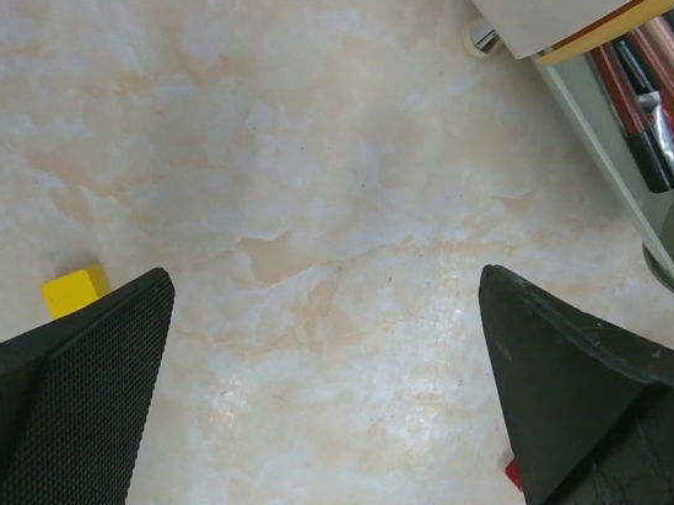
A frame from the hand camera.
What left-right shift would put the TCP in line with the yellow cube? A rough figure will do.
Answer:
13 cm left
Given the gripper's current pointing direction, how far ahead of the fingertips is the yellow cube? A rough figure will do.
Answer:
6 cm
